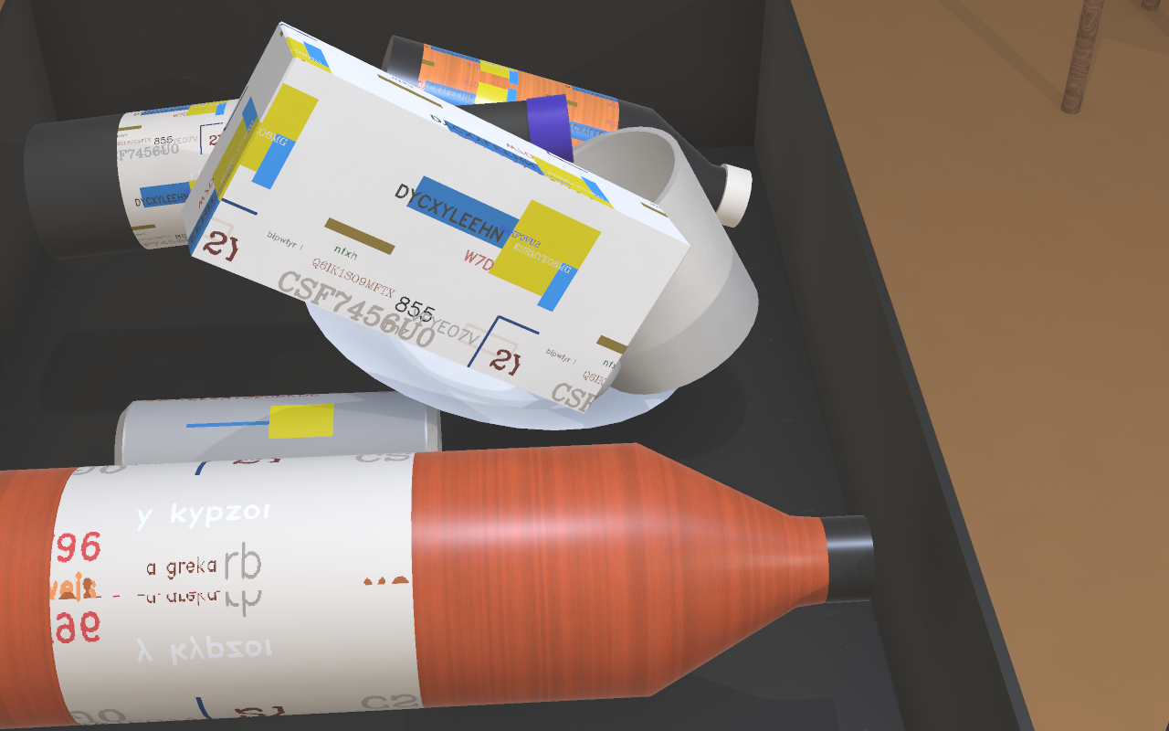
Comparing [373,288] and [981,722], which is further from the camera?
[373,288]

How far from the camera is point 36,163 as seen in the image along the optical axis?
0.70 meters

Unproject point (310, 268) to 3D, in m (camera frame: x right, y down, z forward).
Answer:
(-0.098, -0.035, 0.587)

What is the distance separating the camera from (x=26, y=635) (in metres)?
0.52

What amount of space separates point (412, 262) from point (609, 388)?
0.17m

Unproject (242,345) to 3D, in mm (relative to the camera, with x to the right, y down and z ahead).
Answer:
(-168, -10, 809)

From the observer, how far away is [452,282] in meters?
0.61

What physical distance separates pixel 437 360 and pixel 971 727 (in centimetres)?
30.1

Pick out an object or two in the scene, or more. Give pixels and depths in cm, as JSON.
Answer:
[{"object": "bottle", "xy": [389, 581], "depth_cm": 52.8}]

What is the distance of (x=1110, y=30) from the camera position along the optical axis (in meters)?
2.61

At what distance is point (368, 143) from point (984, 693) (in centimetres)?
27.6

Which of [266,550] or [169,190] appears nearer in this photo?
[266,550]

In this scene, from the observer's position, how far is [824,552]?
1.847ft

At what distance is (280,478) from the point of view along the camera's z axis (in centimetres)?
54.8

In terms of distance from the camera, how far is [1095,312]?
2050 mm

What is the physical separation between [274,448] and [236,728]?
0.12 metres

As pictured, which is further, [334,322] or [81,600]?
[334,322]

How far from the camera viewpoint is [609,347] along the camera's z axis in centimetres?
64.0
